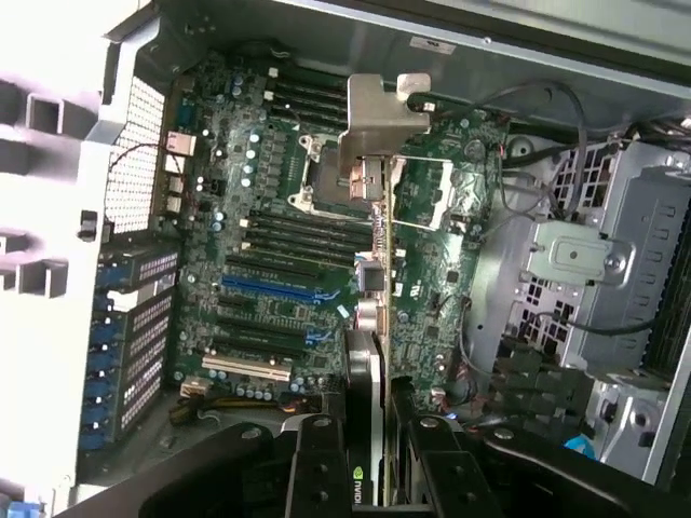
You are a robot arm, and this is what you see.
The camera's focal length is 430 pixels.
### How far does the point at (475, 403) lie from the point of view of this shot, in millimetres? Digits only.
444

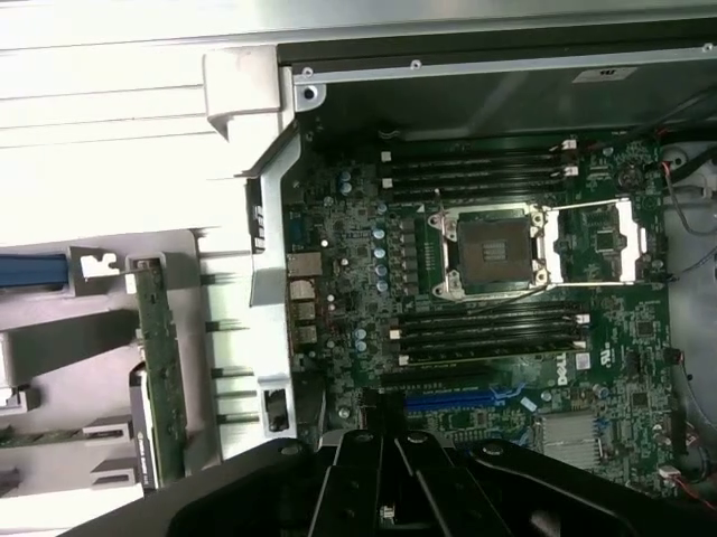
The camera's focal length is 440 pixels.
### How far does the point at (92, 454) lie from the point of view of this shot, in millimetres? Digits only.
365

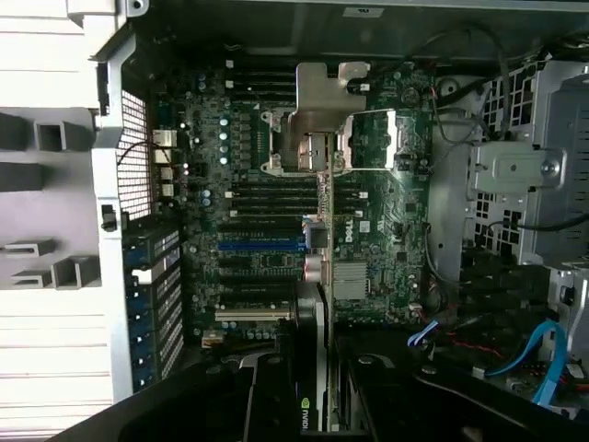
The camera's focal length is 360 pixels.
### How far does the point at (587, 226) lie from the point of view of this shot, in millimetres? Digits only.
356

